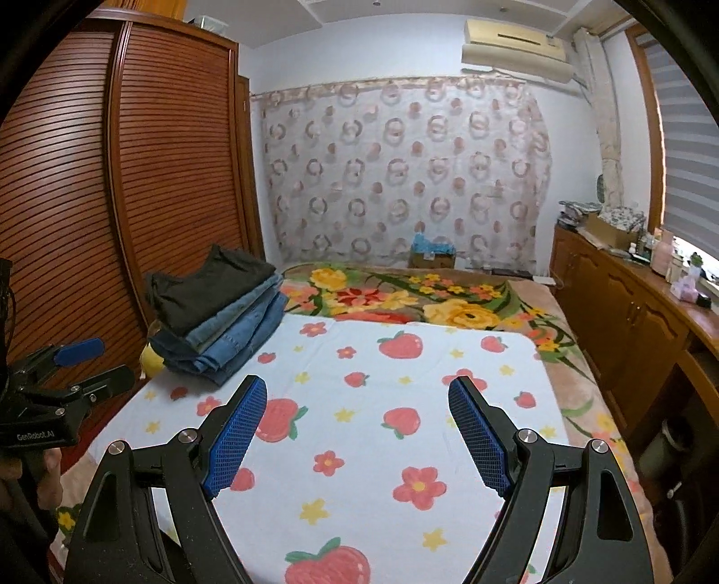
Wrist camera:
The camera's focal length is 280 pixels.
Tell me the distance from the camera to the point at <353, 173>. Round it. Tell me briefly.
It's 197 cm away.
Tell me the distance from the camera to the point at <352, 140>. Round it. Tell me briefly.
It's 185 cm away.
Tell me the distance from the camera to the point at <326, 264>. Round it. Tell me briefly.
It's 165 cm away.
Tell me the distance from the camera to the point at <244, 86>. Round it. Tell me briefly.
It's 157 cm away.
Tell me the distance from the camera to the point at <236, 170>. Round it. Tell me briefly.
It's 116 cm away.
Tell me the distance from the camera to the point at <385, 183>. Round it. Tell me briefly.
It's 197 cm away.
Distance of the point at <326, 264> relative to the point at <244, 86>? Round it. Tell me briefly.
Just about 162 cm.
